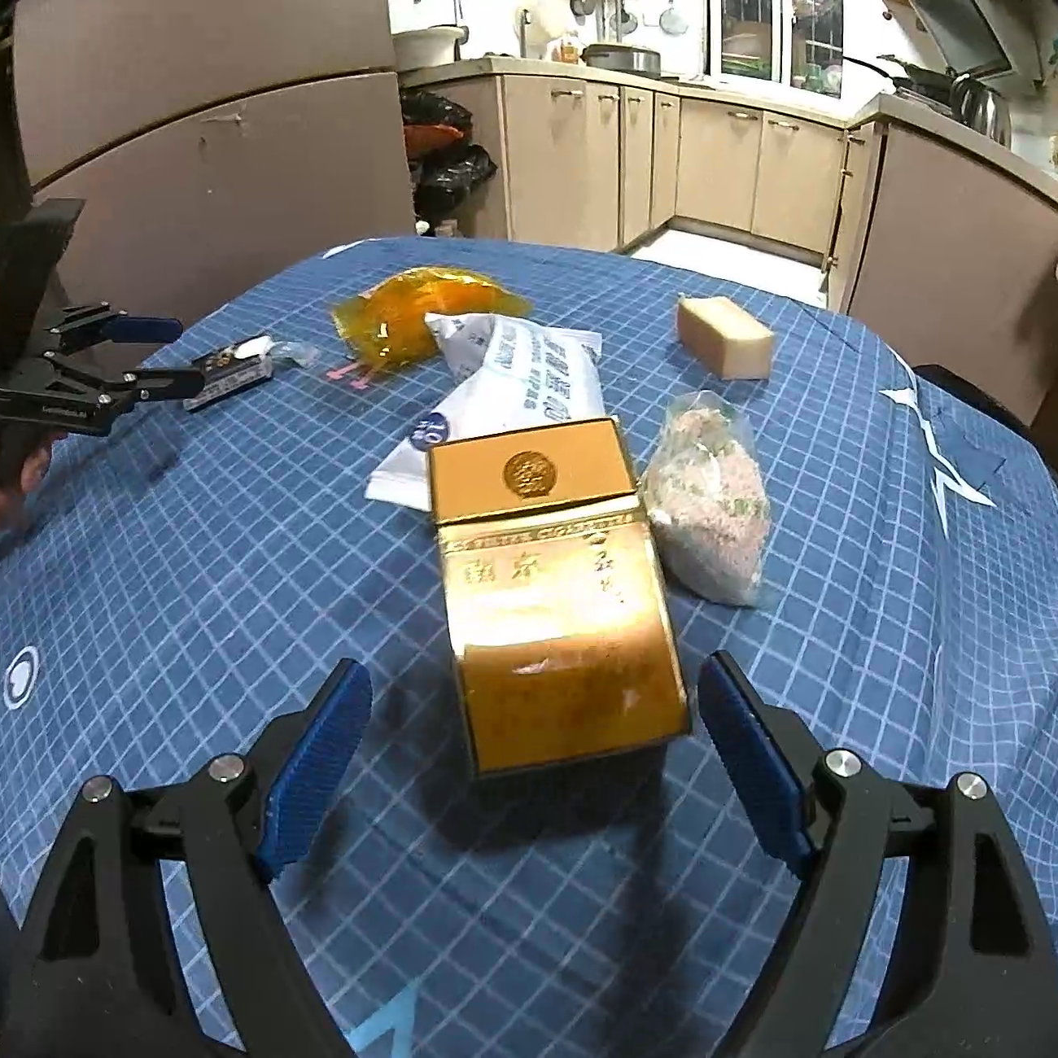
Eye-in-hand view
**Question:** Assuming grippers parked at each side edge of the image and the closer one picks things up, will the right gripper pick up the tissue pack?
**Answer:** No.

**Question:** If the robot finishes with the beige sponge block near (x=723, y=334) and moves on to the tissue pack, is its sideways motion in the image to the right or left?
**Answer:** Left.

